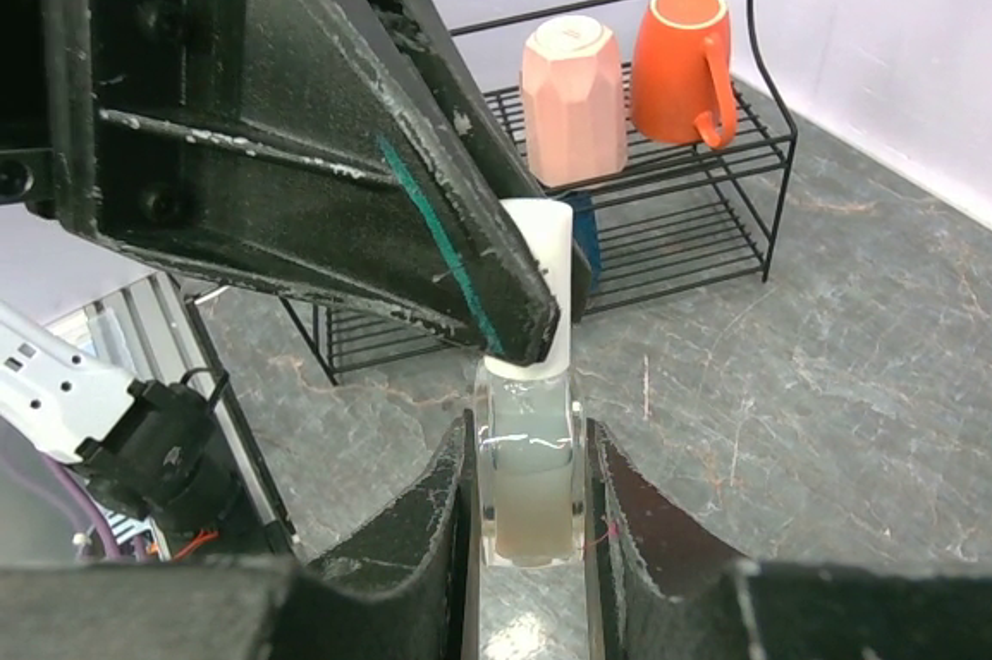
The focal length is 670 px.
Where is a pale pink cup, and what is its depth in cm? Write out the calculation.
Pixel: (571, 76)
Edges: (566, 16), (580, 180)
Apparent span = sqrt((580 - 566)**2 + (180 - 16)**2) = 165 px
Real span ~ 11.9 cm
Distance from the camera = focal length * real span / apparent span = 670 * 11.9 / 165 = 48.3 cm
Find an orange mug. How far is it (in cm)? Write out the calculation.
Pixel: (681, 85)
Edges: (633, 65), (728, 65)
Apparent span = 728 - 633 = 95 px
Real span ~ 7.7 cm
Distance from the camera = focal length * real span / apparent span = 670 * 7.7 / 95 = 54.3 cm
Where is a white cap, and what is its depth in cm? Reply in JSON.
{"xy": [544, 220], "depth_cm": 11.8}
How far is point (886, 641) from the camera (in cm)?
3.5
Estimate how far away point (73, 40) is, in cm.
10.2
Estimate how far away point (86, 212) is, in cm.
11.3
